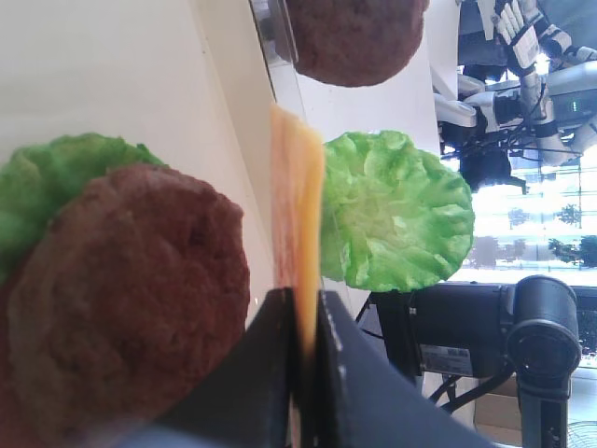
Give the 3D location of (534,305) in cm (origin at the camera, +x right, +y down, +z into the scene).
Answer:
(22.4, 9.7, 43.9)

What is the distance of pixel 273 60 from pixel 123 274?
0.161m

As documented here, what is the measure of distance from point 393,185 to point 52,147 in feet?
0.653

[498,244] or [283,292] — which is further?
[498,244]

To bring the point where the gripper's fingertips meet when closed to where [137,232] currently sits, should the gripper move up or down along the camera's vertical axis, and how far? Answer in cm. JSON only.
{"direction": "up", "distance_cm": 2.0}

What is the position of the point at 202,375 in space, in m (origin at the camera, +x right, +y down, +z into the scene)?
(-0.033, 0.058, 0.155)

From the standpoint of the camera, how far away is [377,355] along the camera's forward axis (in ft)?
0.281

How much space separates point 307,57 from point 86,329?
198 millimetres

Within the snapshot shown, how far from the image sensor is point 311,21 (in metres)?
0.255

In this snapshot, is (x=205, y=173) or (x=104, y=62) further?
(x=205, y=173)

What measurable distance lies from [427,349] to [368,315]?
0.237 ft

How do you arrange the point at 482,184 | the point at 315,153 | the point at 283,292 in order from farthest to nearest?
the point at 482,184, the point at 283,292, the point at 315,153

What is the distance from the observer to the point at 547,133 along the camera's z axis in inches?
52.43

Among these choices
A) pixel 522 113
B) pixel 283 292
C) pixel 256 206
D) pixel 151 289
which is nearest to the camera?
pixel 283 292

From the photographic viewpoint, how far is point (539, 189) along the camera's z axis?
4.098 metres

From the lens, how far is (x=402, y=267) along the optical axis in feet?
1.012

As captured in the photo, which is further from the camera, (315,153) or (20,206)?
(20,206)

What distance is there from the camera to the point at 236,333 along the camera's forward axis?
0.564ft

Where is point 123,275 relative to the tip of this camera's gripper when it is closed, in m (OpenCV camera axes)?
(-0.048, -0.009, 0.002)

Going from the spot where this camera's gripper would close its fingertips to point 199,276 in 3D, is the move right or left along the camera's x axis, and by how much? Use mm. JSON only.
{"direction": "left", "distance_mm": 35}

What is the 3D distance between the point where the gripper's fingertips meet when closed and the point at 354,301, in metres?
0.267

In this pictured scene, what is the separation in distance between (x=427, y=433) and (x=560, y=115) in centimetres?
147.8

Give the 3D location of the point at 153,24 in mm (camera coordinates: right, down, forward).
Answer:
(-62, -76, 197)

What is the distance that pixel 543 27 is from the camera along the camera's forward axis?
158.2 cm

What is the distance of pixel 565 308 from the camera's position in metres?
0.441

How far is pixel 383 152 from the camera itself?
27.7 centimetres

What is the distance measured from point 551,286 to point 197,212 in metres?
0.434
